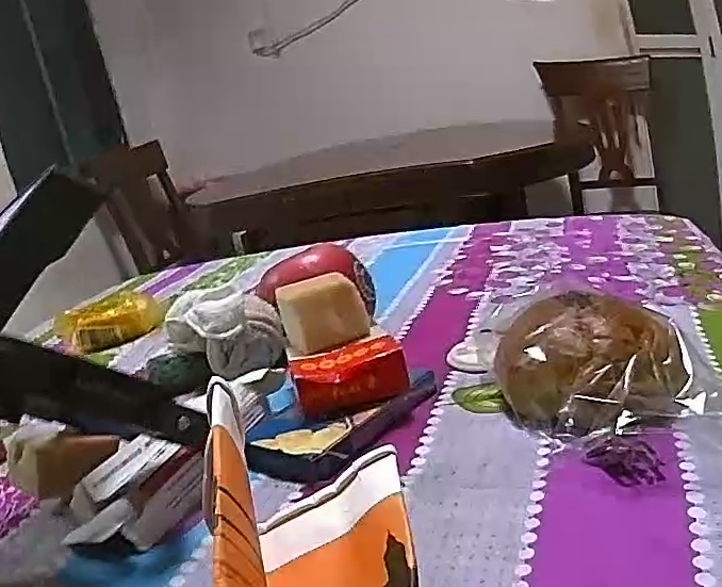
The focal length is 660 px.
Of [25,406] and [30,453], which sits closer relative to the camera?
[25,406]

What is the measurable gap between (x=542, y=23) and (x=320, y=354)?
2873 mm

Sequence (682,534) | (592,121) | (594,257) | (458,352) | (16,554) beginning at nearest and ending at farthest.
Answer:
(682,534) < (16,554) < (458,352) < (594,257) < (592,121)

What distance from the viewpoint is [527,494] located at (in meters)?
0.219

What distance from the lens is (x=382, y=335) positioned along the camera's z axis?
32.7 cm

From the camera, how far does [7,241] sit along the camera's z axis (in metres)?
0.228

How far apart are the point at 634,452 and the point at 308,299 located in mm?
174

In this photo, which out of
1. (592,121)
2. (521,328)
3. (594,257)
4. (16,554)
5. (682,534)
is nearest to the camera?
(682,534)

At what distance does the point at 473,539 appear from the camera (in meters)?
0.199

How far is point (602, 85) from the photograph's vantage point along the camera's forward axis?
8.719 feet

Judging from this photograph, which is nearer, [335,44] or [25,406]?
[25,406]

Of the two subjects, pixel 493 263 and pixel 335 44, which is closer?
pixel 493 263

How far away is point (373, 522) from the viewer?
15.2cm

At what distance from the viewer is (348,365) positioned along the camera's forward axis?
31.2cm

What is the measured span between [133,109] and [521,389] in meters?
3.569

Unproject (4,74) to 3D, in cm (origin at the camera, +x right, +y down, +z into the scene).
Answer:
(-155.0, -110.5, 260.1)

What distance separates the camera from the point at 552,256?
1.883 feet

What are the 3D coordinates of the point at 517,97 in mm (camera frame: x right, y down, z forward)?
(726, -915, 2869)

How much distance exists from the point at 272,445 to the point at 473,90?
9.445 feet

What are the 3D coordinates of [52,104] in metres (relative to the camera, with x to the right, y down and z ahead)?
(-1.452, -1.006, 2.917)

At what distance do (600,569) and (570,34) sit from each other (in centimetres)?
298.8

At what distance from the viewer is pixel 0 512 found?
274 millimetres

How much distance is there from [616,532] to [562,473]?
4.1cm
